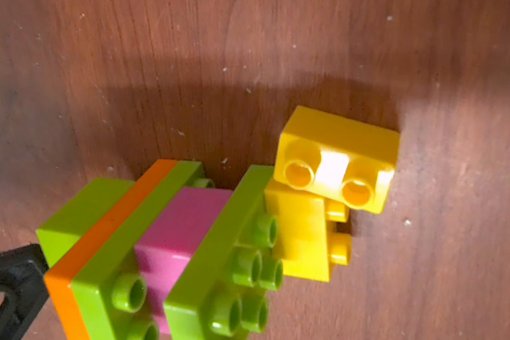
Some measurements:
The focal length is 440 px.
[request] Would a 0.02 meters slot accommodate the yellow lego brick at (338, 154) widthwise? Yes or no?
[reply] no
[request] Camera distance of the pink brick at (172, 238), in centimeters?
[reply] about 12.6 centimeters
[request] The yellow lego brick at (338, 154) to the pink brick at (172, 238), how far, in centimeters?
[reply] about 5.1 centimeters
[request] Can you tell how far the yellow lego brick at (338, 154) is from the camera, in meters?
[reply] about 0.118 meters
